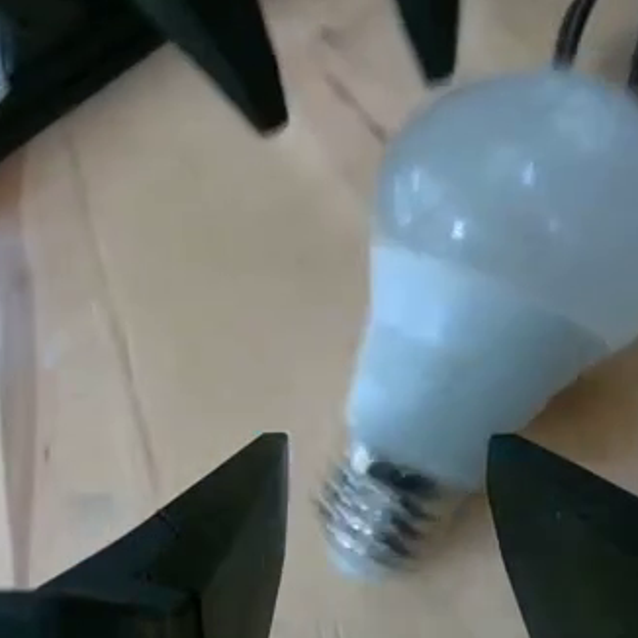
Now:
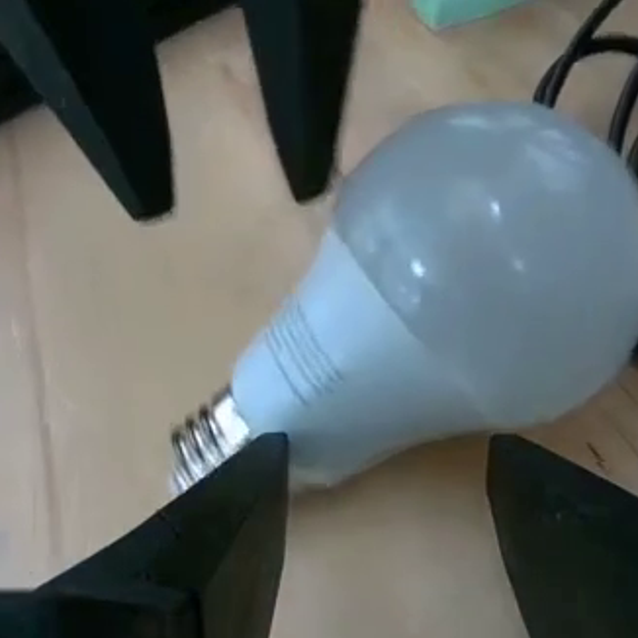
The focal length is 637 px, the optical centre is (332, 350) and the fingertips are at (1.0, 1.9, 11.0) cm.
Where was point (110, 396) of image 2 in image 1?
[192, 366]
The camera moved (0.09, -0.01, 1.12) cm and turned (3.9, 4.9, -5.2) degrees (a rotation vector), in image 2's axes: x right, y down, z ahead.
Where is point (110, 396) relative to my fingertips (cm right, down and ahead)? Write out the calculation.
In image 1: (192, 366)
Lens distortion: small, but the point shifts too little to triangulate reliably
Depth ≈ 16.3 cm
Right of the camera = (x - centre x) × depth / focal length = (110 - 332) × 16.3 / 637 = -5.7 cm
Down from the camera = (y - centre y) × depth / focal length = (396 - 350) × 16.3 / 637 = 1.2 cm
Offset = (right, down, depth) - fingertips = (-5.7, 1.2, 16.3) - (1.0, 1.9, 11.0) = (-6.7, -0.7, 5.3) cm
Would closing now pinch that exact spot? no
